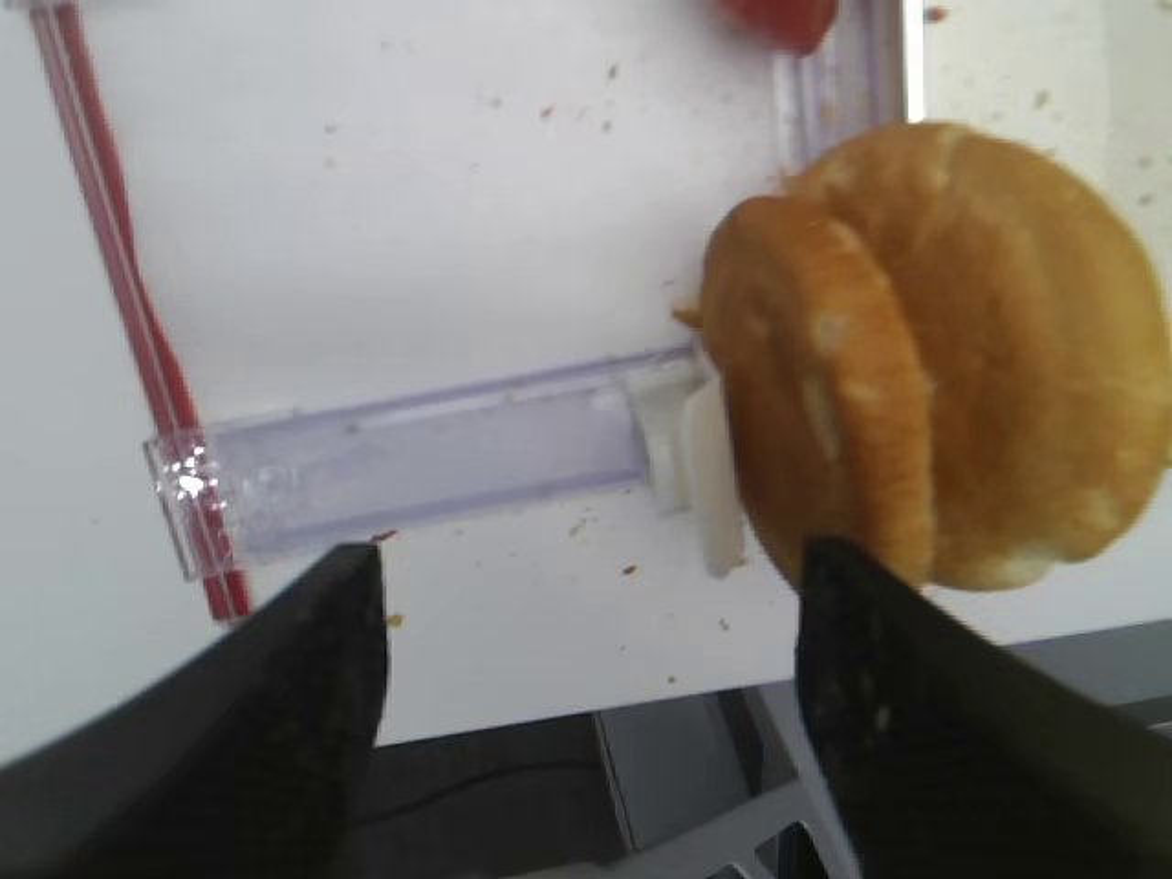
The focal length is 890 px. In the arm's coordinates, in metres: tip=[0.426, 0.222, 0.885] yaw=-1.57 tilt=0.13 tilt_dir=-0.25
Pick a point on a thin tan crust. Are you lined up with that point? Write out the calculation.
Thin tan crust: at (808, 339)
Where the gripper would land: (572, 398)
Gap right in the image ~ 0.037 m
Gap up in the image ~ 0.030 m
Image right, in the arm's axes = (cos(yaw), sin(yaw)) = (cos(-1.57), sin(-1.57)) = (0.001, -1.000)
Image up, in the arm's axes = (-sin(yaw), cos(yaw)) = (1.000, 0.001)
Move = gap right * image right + gap up * image up = 0.037 * (0.001, -1.000) + 0.030 * (1.000, 0.001) = (0.030, -0.037) m
Goal = tip + move = (0.426, 0.222) + (0.030, -0.037) = (0.456, 0.185) m
Length of the move = sqrt(0.030**2 + (-0.037)**2) = 0.048 m
Lined up (within 0.02 m)? 0.048 >= 0.02, so no
